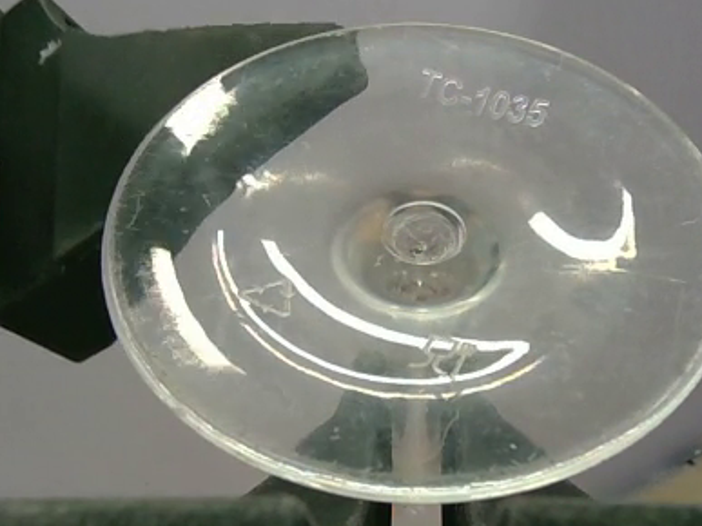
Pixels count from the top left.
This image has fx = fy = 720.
farther from lens, the point at (421,11) or the point at (300,122)	the point at (421,11)
the point at (187,448) depth from viewpoint	60.0 cm
foreground pick, the point at (51,225) vs the point at (276,19)	the point at (51,225)
distance the point at (300,122) to the point at (470,153)	2.8 cm
the point at (222,169) camera depth	11.5 cm
camera-to-point at (470,153) distance	11.6 cm
